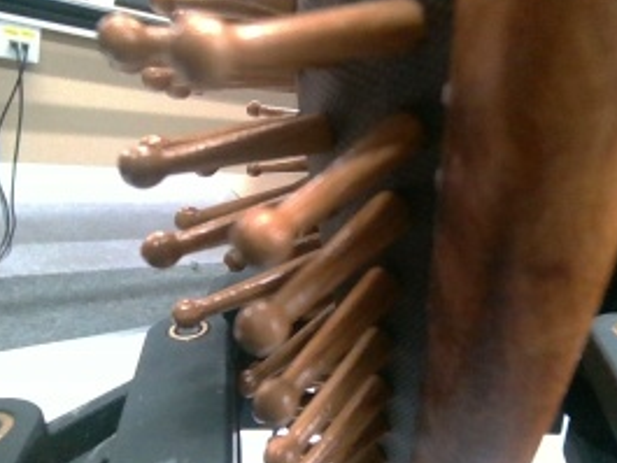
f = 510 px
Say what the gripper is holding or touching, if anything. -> The brush is right between the dark gripper parts, but it isn't clear whether they are gripping it.
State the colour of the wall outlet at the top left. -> The wall outlet is white with some yellow on it.
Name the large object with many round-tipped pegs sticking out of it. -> It is a hairbrush with ball-tipped bristles.
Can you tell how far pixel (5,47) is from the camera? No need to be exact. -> 47 inches
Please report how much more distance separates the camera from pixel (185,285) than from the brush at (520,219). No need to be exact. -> 63 inches
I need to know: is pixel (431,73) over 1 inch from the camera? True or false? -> true
